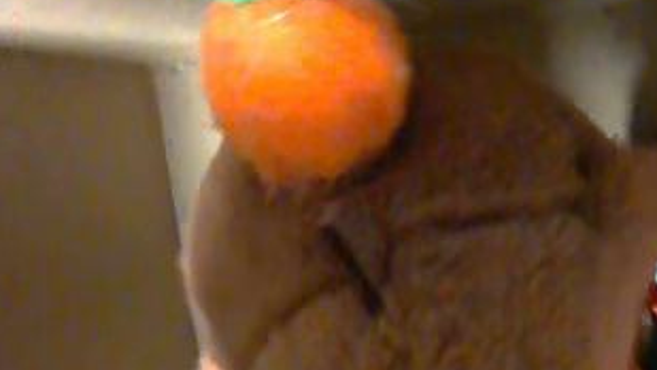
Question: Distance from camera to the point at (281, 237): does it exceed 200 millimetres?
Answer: no

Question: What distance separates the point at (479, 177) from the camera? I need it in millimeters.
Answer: 79

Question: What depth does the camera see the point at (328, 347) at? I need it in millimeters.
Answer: 74

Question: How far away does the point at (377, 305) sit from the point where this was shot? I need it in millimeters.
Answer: 75

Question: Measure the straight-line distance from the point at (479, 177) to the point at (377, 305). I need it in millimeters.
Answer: 19

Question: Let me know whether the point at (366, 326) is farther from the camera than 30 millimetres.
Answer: yes

